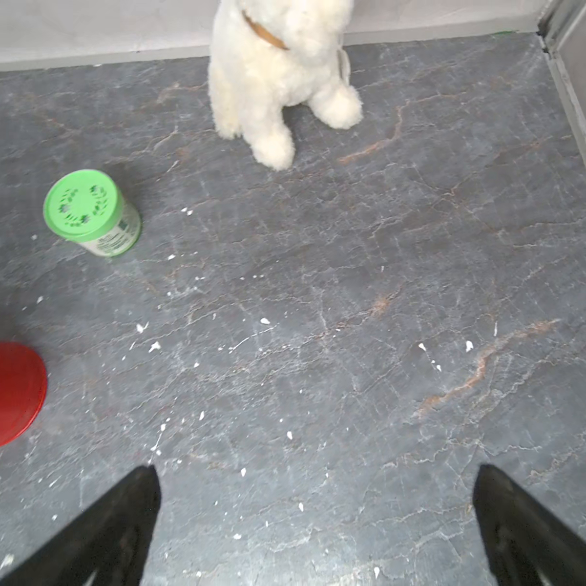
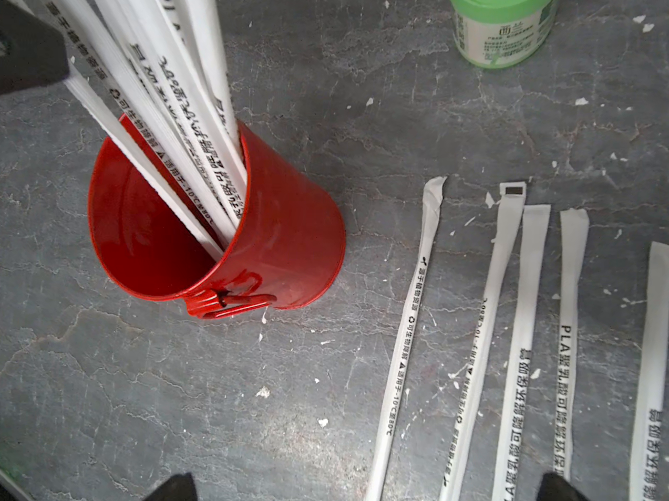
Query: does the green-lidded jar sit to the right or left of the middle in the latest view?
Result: Right.
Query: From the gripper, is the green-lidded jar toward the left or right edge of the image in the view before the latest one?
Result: Left.
